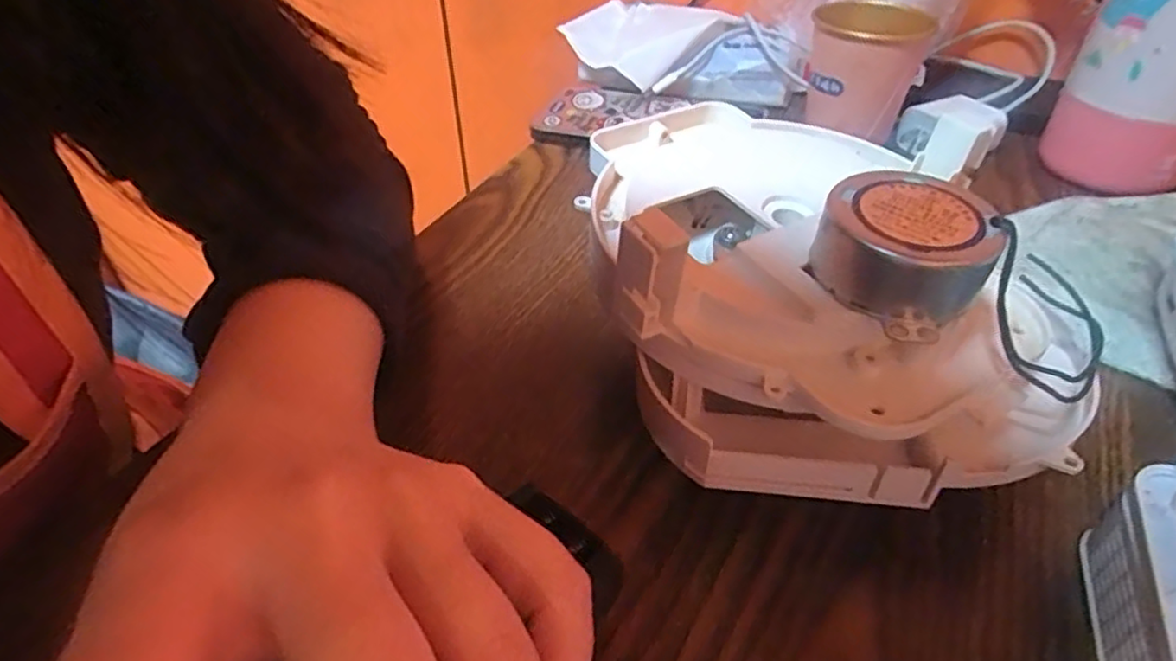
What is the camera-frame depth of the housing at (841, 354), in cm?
21.3
